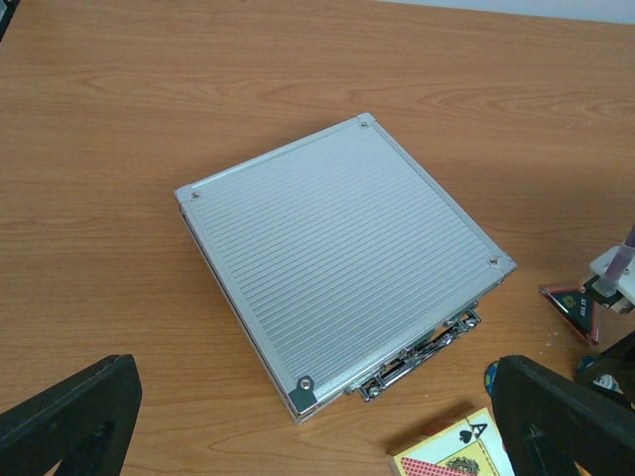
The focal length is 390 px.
What is the forward (approach-axis) distance from the jaw tips to the silver case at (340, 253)? In cm, please.
=> 19.5
Need the left-right offset of the silver case wrt the fingertips. In cm, please. Count right as positive.
=> +1.9
